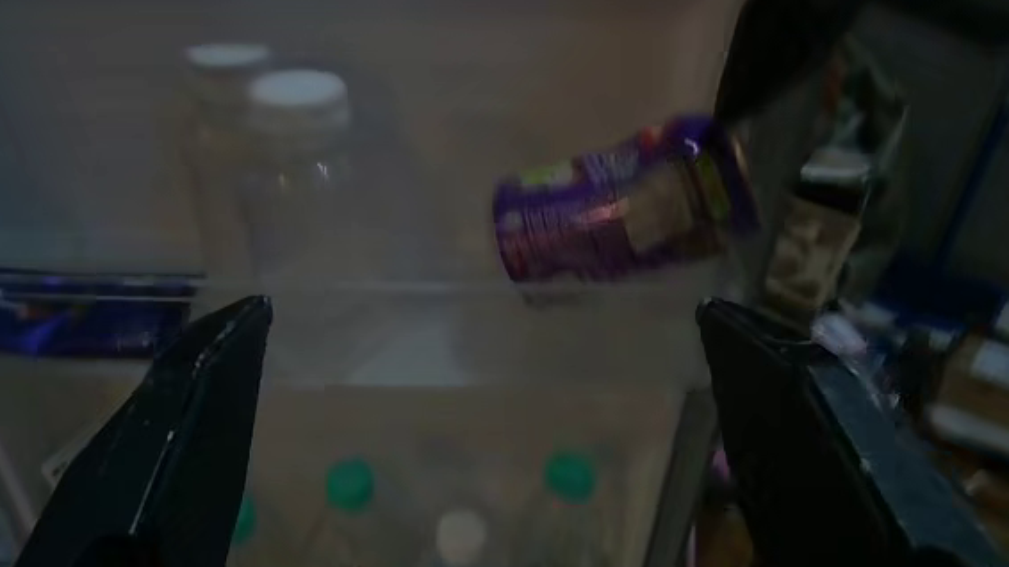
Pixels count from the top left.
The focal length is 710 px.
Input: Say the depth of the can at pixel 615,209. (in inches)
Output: 10.5
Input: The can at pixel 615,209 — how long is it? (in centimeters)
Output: 9.3
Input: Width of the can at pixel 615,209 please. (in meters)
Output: 0.050
